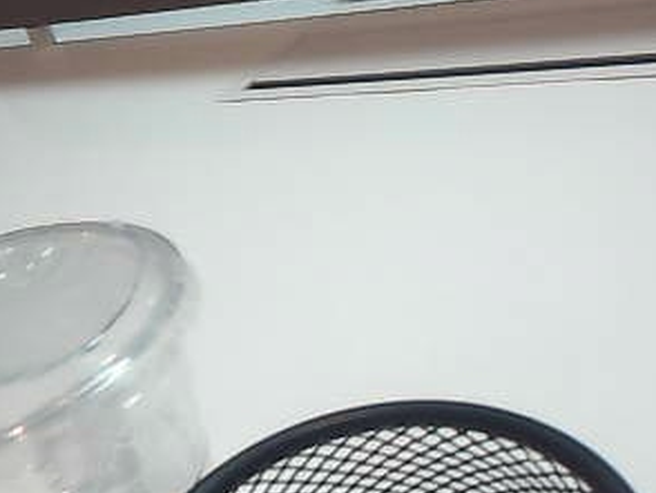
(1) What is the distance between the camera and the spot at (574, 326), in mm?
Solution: The camera is 374 millimeters from the spot at (574, 326).
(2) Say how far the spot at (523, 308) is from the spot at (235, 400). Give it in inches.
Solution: That's roughly 5 inches.
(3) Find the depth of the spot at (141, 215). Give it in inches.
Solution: The depth is 22 inches.
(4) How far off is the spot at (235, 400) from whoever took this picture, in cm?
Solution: That's 38 centimeters.
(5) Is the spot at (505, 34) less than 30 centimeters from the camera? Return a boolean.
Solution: false
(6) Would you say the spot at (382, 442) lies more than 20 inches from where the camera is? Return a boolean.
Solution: false
